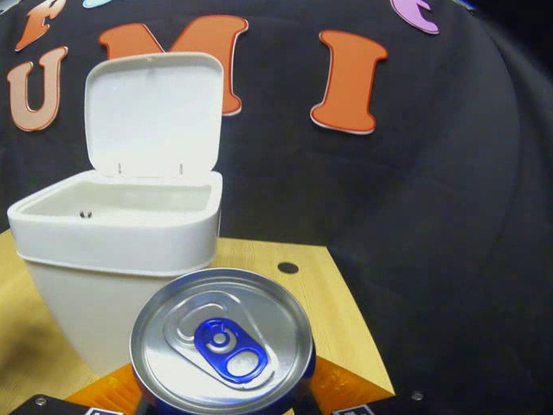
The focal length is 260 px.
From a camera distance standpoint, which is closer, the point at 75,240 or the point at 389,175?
the point at 75,240

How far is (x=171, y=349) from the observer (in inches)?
2.98

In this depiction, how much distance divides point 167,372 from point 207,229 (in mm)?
127

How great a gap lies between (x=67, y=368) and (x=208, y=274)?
0.379 meters

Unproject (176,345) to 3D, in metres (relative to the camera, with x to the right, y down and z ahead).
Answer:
(-0.035, 0.058, 0.077)

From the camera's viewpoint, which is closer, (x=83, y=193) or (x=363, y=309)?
(x=83, y=193)

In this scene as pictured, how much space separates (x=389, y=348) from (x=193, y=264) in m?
0.757

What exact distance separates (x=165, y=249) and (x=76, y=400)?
0.419 feet

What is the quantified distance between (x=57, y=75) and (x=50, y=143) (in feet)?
0.757

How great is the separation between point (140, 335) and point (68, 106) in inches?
27.84

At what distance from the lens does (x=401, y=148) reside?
58.2cm

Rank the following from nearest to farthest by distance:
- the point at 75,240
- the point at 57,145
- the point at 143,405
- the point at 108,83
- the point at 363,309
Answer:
the point at 143,405 → the point at 75,240 → the point at 108,83 → the point at 57,145 → the point at 363,309

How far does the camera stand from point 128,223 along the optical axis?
0.506ft

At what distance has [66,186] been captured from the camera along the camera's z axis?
0.763 feet

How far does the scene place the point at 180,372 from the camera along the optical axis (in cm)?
7.0

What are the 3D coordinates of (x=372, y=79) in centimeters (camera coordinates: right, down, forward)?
(23.6, -33.6, 49.5)

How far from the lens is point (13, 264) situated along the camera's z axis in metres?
0.381

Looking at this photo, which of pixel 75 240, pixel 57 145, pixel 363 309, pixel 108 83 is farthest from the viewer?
pixel 363 309

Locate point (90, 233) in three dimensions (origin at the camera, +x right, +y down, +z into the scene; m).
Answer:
(-0.132, 0.017, 0.148)

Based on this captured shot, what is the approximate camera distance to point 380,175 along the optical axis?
2.060ft

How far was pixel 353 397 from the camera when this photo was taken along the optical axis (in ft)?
0.246

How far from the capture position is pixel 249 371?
0.074 meters

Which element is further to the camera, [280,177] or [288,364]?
[280,177]
